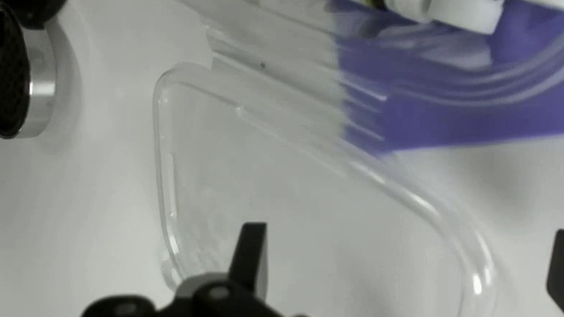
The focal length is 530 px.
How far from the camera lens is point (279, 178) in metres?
0.25

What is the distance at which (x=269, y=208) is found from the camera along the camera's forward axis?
0.847 ft

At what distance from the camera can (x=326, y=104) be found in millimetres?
226

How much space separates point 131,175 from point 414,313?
0.665 ft

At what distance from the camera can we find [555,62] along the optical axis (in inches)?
6.42

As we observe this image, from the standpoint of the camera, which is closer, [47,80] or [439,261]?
[439,261]

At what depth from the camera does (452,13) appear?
0.16m

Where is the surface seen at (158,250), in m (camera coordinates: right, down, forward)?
(-0.076, 0.057, 0.327)

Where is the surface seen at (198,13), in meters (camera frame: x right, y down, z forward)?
(-0.042, -0.074, 0.276)

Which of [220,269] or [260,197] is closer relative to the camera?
[260,197]

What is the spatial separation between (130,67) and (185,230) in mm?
103

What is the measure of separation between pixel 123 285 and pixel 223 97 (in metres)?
0.17

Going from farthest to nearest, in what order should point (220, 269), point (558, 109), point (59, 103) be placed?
point (59, 103) > point (220, 269) > point (558, 109)

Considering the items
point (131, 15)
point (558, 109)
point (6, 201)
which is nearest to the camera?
point (558, 109)

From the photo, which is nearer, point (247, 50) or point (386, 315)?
point (386, 315)

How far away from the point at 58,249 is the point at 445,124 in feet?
1.10

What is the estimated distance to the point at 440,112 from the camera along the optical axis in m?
0.19

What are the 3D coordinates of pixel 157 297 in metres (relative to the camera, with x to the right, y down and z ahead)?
(-0.079, 0.089, 0.336)

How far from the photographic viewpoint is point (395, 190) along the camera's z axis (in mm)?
210

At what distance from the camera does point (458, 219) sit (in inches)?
7.61

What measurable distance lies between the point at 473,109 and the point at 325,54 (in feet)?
0.22

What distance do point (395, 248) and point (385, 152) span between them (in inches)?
1.57

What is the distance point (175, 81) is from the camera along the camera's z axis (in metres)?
0.30
